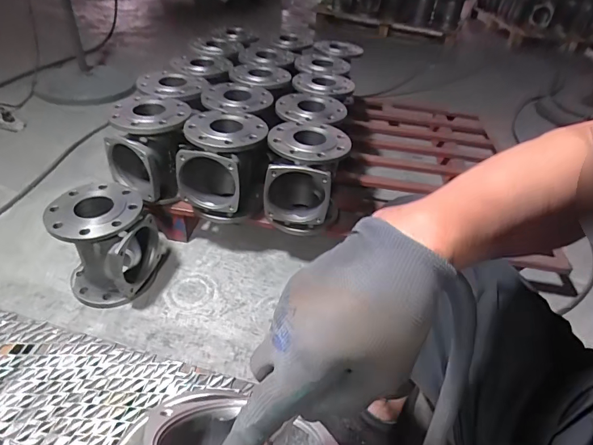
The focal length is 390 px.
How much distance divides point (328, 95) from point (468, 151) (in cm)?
77.9

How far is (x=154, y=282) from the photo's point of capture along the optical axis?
3.281ft

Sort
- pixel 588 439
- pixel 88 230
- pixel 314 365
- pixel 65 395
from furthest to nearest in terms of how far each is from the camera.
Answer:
pixel 88 230 > pixel 65 395 > pixel 588 439 > pixel 314 365

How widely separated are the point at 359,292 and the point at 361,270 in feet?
0.049

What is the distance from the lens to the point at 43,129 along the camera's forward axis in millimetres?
1484

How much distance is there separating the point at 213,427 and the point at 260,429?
0.622ft

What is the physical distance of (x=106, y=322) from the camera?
893 mm

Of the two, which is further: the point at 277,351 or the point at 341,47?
the point at 341,47

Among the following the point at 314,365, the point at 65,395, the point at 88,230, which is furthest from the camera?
the point at 88,230

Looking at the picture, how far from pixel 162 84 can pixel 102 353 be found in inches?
29.97

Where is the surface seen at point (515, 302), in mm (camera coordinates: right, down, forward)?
(256, 93, 459)

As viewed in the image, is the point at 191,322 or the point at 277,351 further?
the point at 191,322

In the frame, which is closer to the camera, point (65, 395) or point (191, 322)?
point (65, 395)

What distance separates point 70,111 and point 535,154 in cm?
164.0

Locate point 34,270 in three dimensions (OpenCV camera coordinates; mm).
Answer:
(-655, 120, 982)

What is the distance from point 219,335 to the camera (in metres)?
0.902

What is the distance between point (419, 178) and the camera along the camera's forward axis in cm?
136.6

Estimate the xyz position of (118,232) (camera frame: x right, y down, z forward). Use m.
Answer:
(-0.377, 0.021, 0.833)

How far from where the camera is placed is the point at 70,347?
2.042 ft

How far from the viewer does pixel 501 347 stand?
44.3cm

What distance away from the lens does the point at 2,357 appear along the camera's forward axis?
601 mm

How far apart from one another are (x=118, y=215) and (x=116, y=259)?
0.313 ft

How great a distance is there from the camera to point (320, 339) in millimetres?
217
